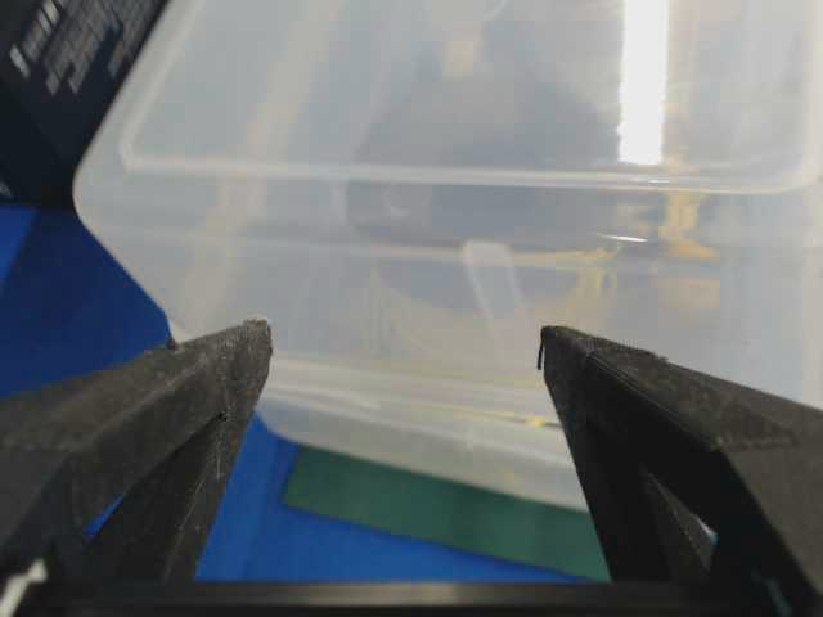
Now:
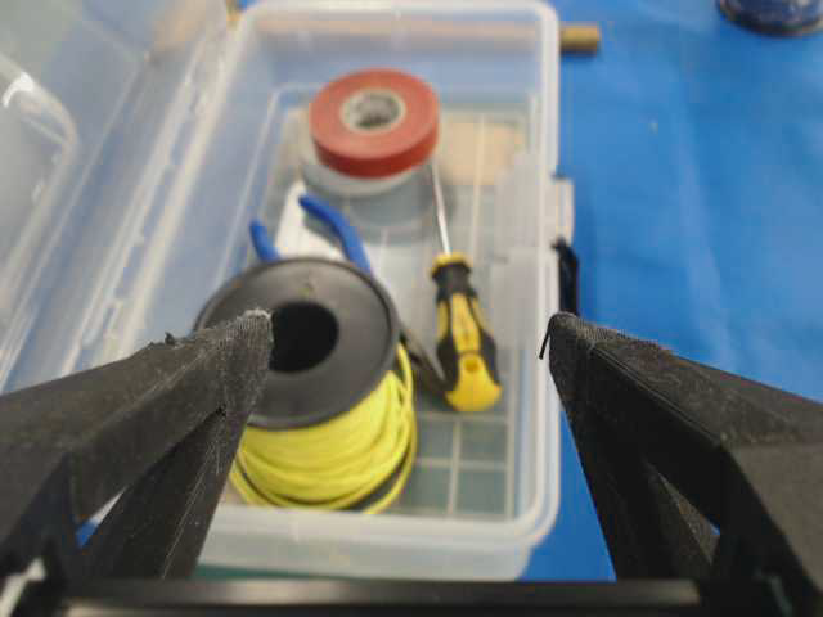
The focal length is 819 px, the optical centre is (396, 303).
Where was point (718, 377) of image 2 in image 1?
on the gripper
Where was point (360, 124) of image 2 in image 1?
out of view
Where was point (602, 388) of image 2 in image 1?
on the gripper
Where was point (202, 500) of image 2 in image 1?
on the gripper
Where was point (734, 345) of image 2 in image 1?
out of view
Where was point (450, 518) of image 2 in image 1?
hidden
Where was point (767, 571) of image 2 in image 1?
on the gripper
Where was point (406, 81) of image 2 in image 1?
out of view
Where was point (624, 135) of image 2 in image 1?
out of view
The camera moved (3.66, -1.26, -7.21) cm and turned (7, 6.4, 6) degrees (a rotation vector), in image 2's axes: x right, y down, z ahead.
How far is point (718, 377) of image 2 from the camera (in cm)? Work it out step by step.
Match in image 1: it moves with the camera, so can't triangulate
Estimated depth ≈ 11.8 cm
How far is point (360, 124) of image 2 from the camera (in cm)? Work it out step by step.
Match in image 1: out of view, so can't triangulate
Estimated depth ≈ 45.0 cm
